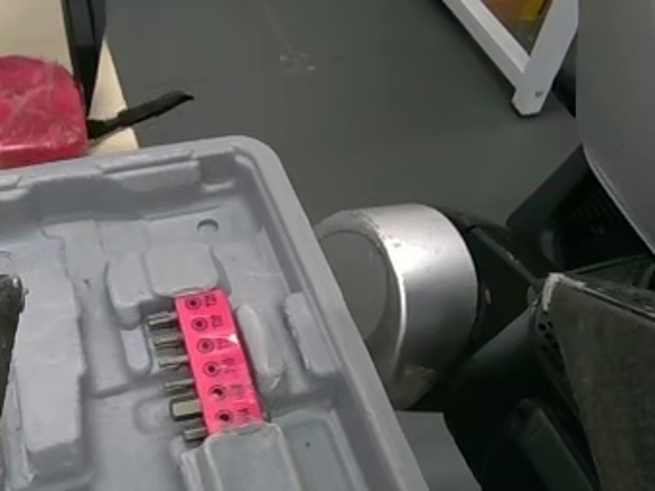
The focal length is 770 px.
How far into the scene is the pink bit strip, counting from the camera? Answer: 21.8 cm
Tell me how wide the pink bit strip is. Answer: 1.6 cm
